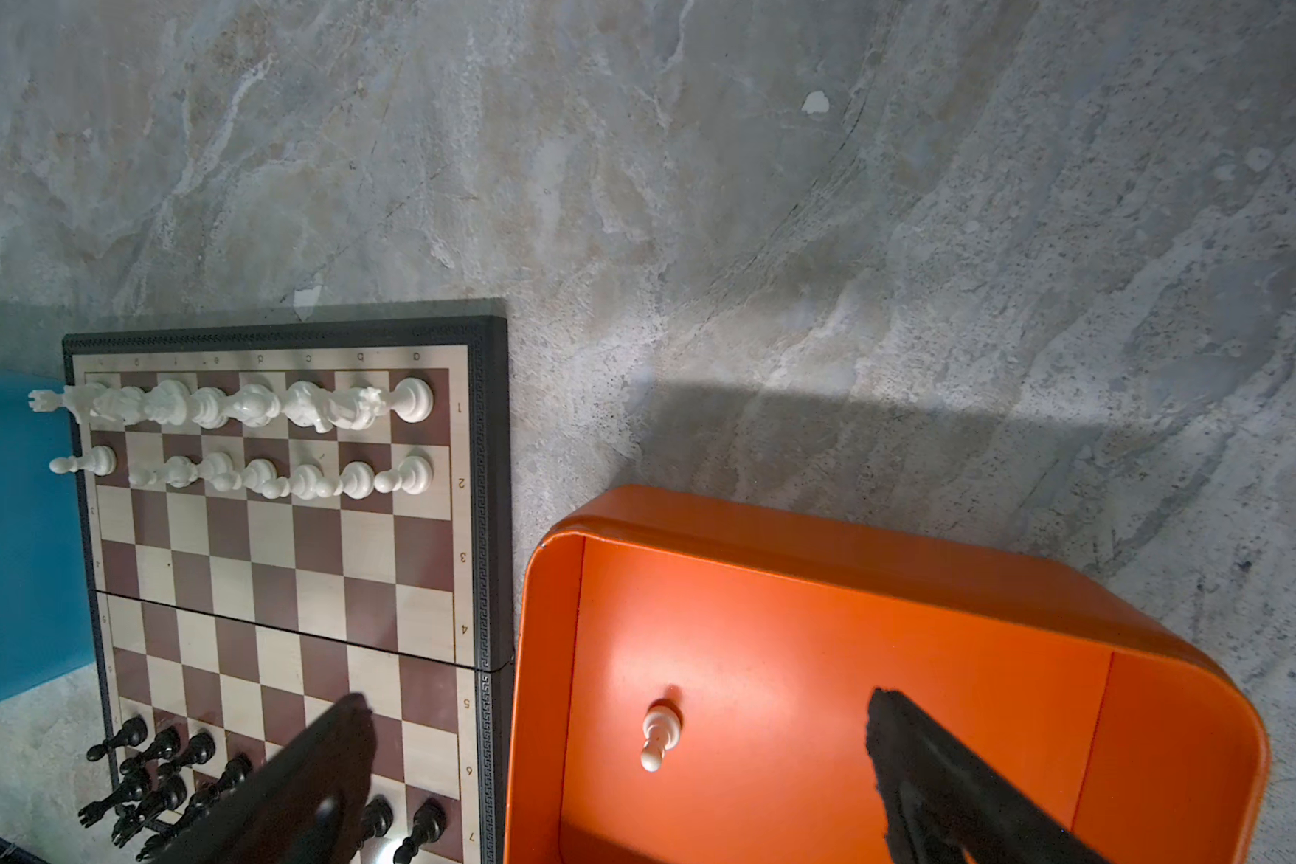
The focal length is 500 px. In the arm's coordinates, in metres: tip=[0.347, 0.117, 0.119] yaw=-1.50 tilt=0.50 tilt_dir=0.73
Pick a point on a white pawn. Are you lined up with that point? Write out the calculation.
White pawn: pixel (98, 462)
Going straight down, the gripper lands at: (700, 549)
Gap right in the image ≈ -0.336 m
Gap up in the image ≈ 0.024 m
Image right, in the arm's axes = (cos(yaw), sin(yaw)) = (cos(-1.50), sin(-1.50)) = (0.071, -0.997)
Image up, in the arm's axes = (-sin(yaw), cos(yaw)) = (0.997, 0.071)
Move = gap right · image right + gap up · image up = -0.336 · (0.071, -0.997) + 0.024 · (0.997, 0.071) = (0.000, 0.337) m
Target = tip + move = (0.347, 0.117) + (0.000, 0.337) = (0.347, 0.454) m
Length of the move = √(0.000² + 0.337²) = 0.337 m
Lined up (within 0.02 m)? 0.337 ≥ 0.02, so no
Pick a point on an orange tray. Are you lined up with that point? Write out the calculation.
Orange tray: pixel (747, 613)
Going straight down, the gripper lands at: (700, 549)
Gap right in the image ≈ 0.018 m
Gap up in the image ≈ -0.022 m
Image right, in the arm's axes = (cos(yaw), sin(yaw)) = (cos(-1.50), sin(-1.50)) = (0.071, -0.997)
Image up, in the arm's axes = (-sin(yaw), cos(yaw)) = (0.997, 0.071)
Move = gap right · image right + gap up · image up = 0.018 · (0.071, -0.997) + (-0.022) · (0.997, 0.071) = (-0.021, -0.020) m
Target = tip + move = (0.347, 0.117) + (-0.021, -0.020) = (0.326, 0.097) m
Length of the move = √((-0.021)² + (-0.020)²) = 0.029 m
Lined up (within 0.02 m)? 0.029 ≥ 0.02, so no
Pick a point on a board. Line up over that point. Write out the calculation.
Board: pixel (265, 606)
Going straight down, the gripper lands at: (700, 549)
Gap right in the image ≈ -0.225 m
Gap up in the image ≈ -0.044 m
Image right, in the arm's axes = (cos(yaw), sin(yaw)) = (cos(-1.50), sin(-1.50)) = (0.071, -0.997)
Image up, in the arm's axes = (-sin(yaw), cos(yaw)) = (0.997, 0.071)
Move = gap right · image right + gap up · image up = -0.225 · (0.071, -0.997) + (-0.044) · (0.997, 0.071) = (-0.060, 0.221) m
Target = tip + move = (0.347, 0.117) + (-0.060, 0.221) = (0.287, 0.338) m
Length of the move = √((-0.060)² + 0.221²) = 0.229 m
Lined up before moving (within 0.02 m)? 0.229 ≥ 0.02, so no
